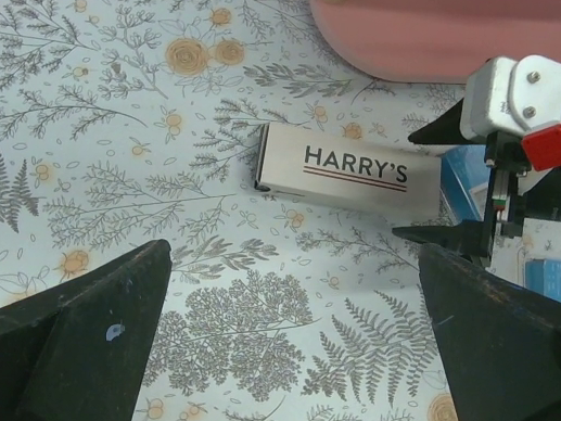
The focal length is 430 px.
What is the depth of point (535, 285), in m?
0.414
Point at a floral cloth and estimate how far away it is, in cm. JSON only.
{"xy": [126, 63], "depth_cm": 39.0}
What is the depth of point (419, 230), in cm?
33.6
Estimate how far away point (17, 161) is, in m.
0.353
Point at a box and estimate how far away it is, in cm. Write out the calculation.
Location: (311, 166)
Endpoints: (259, 155), (438, 193)
Apparent size = √((438 - 259)² + (193 - 155)²) = 183 px
True size ≈ 16.7 cm
Distance from the camera = focal length · true size / apparent size = 430 · 16.7 / 183 = 39.2 cm
